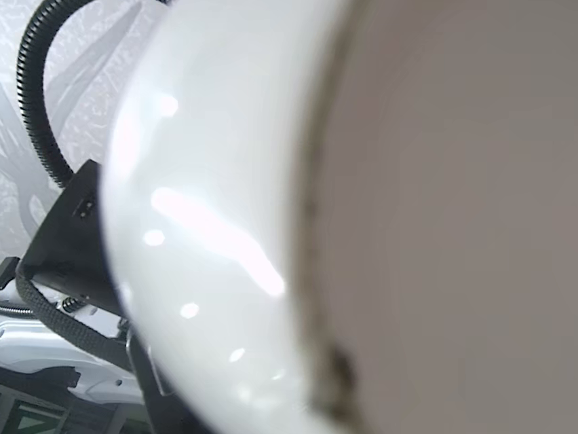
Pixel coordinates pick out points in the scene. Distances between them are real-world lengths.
how far away is the spot at (17,106) from the spot at (79,99)
A rough figure will do. Answer: 73 millimeters
how far away is the spot at (16,38) from the spot at (10,201)
A rough figure will do. Answer: 210 millimeters
how far away is the spot at (8,252) from the spot at (1,207)
A rough figure will do. Answer: 68 millimeters
Estimate depth: the spot at (10,201). A rough figure will do. Answer: 758 millimeters
what is distance of the spot at (17,106) to the camera
A rough figure will do. Answer: 706 millimeters
Order the spot at (8,252) and the spot at (119,66) by distance to the camera: which is closest? Answer: the spot at (119,66)
Depth estimate for the spot at (16,38), please. A rough figure will do. Answer: 674 millimeters
What's the distance to the spot at (1,207) from the camera position? A rough figure will do. Answer: 762 millimeters
